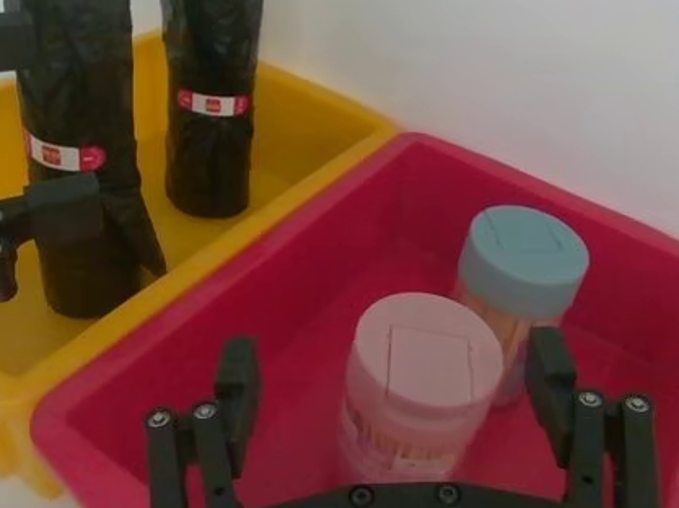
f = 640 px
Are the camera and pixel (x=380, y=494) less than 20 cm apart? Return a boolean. True
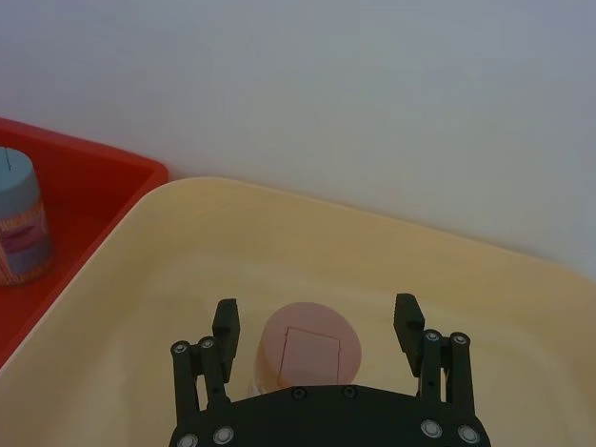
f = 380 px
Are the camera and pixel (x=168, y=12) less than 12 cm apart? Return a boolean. False
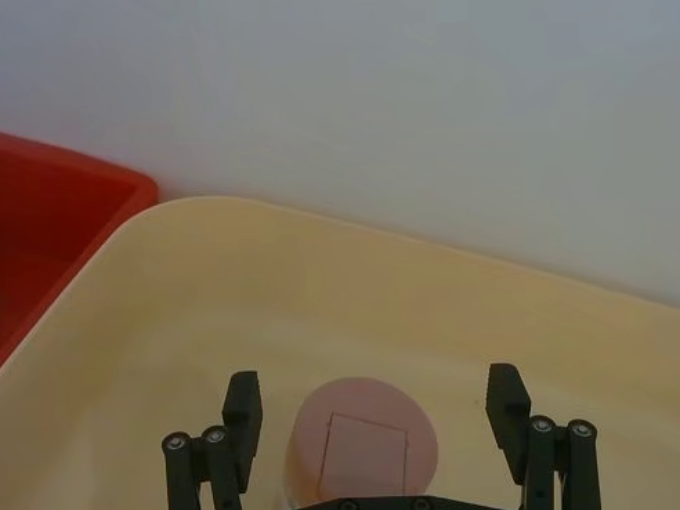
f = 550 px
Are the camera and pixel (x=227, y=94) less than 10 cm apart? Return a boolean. False
